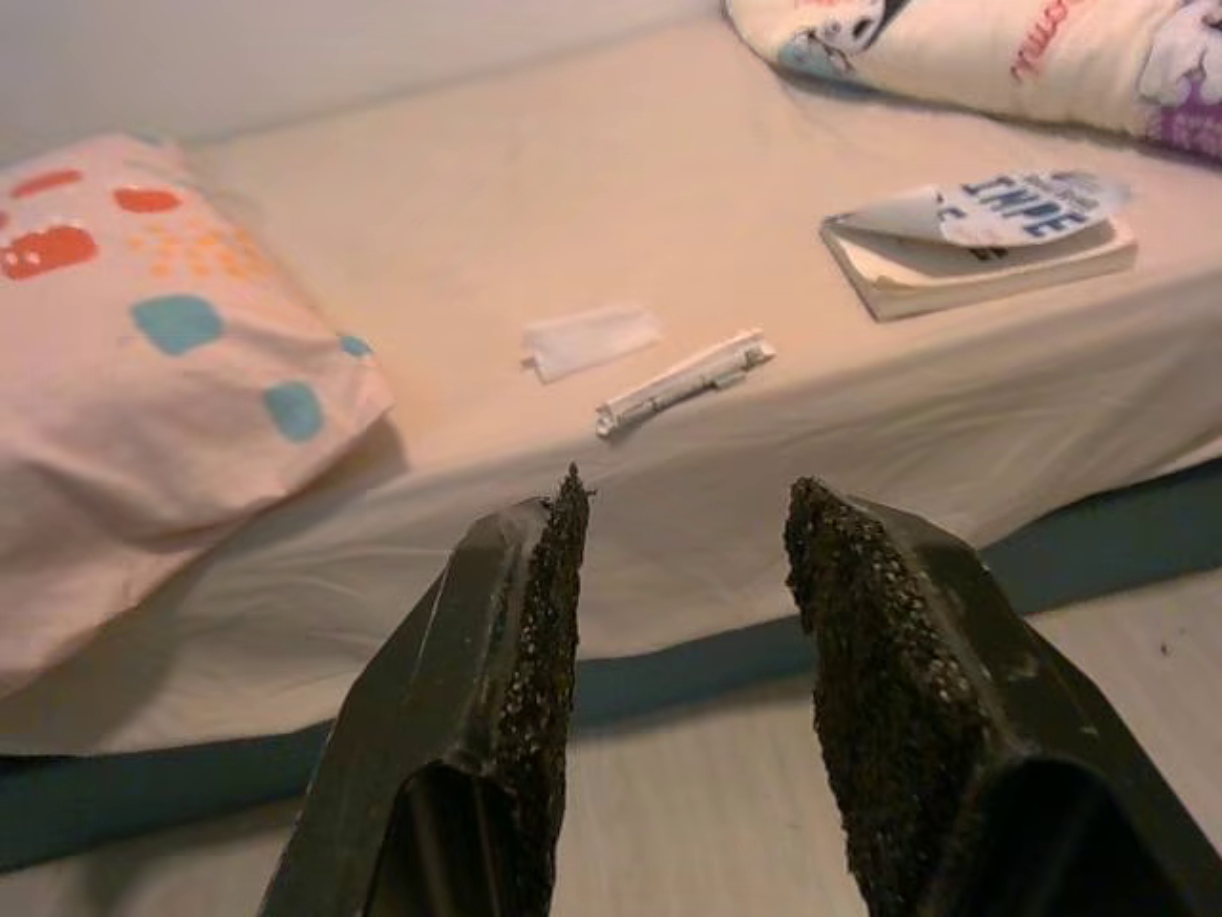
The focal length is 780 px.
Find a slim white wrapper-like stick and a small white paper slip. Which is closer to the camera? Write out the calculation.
Slim white wrapper-like stick: pixel (684, 383), depth ≈ 59.4 cm
Small white paper slip: pixel (592, 339), depth ≈ 66.4 cm
Depths: 59.4 < 66.4
Closer: slim white wrapper-like stick
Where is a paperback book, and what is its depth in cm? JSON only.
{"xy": [986, 239], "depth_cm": 59.5}
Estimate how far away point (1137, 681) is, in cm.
83.1
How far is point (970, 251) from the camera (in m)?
0.605
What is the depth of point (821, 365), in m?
0.596
